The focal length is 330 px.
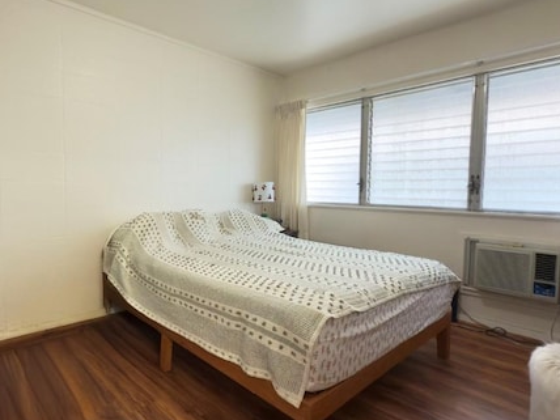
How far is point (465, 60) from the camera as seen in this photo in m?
2.97

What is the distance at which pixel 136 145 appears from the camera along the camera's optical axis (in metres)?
2.76

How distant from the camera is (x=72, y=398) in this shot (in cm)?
160

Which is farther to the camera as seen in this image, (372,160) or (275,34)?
(372,160)

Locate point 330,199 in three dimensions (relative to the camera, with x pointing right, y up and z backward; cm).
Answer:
(54, 12, -390)

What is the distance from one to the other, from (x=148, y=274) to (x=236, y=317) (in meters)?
0.89

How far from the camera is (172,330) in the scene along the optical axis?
188cm

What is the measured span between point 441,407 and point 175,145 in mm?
2766

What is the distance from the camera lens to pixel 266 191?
381cm

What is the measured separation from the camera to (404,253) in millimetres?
3321

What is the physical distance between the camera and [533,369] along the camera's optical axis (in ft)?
5.06

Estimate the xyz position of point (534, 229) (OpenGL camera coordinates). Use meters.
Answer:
(1.84, -0.14, -2.76)

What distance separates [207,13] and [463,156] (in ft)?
8.06

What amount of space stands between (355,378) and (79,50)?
287 cm

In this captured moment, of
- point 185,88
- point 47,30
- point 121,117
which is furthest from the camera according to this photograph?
point 185,88

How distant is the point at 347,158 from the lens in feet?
12.3

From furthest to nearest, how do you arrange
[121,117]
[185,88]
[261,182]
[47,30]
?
[261,182]
[185,88]
[121,117]
[47,30]

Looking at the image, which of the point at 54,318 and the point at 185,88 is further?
the point at 185,88

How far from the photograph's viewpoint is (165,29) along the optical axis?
2.79 meters

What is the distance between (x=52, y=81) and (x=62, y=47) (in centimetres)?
28

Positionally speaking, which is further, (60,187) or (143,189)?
(143,189)

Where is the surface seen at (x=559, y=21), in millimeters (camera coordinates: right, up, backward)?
(1901, 1314, -2612)

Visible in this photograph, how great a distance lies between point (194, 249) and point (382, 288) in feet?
4.68
